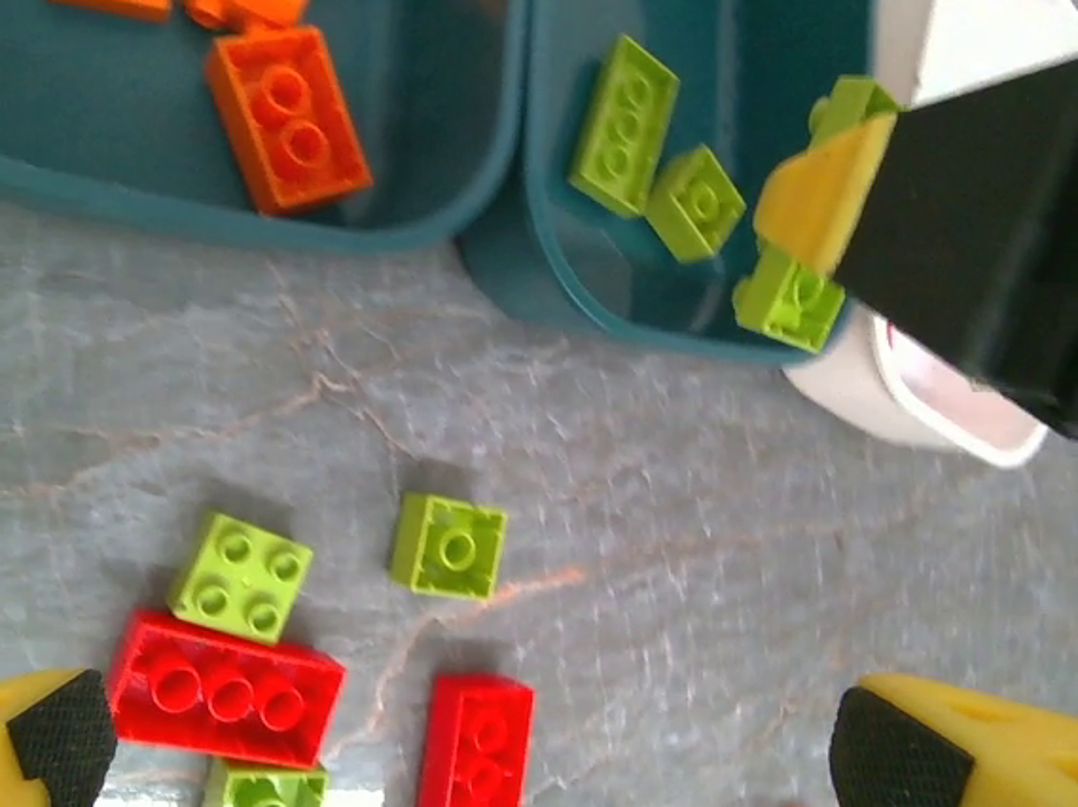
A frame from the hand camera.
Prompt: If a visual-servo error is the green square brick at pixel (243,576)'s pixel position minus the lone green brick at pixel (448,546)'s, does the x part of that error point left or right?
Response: left

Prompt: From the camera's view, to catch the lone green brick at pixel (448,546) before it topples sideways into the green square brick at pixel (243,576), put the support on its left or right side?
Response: left

